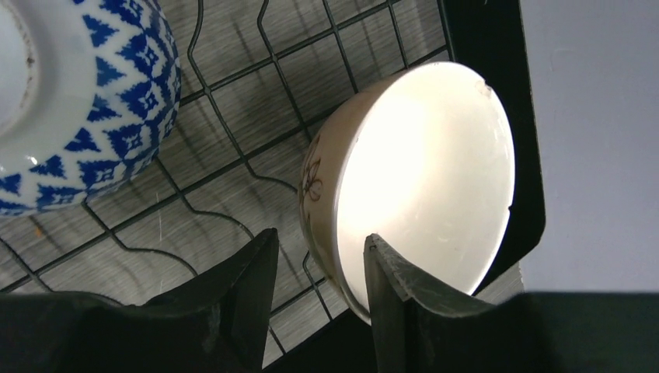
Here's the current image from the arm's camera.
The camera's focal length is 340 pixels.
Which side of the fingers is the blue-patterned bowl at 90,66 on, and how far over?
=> Left 6.6 cm.
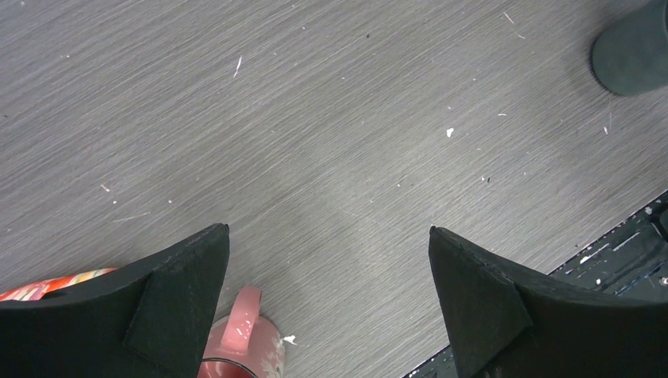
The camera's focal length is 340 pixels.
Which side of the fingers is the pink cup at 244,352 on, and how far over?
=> Left 6.1 cm.
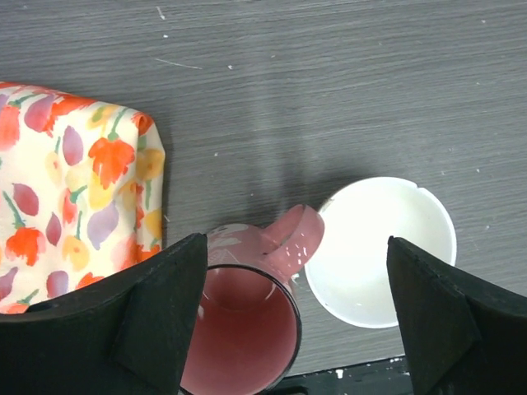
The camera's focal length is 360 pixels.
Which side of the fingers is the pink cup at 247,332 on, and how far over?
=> Left 4.0 cm.
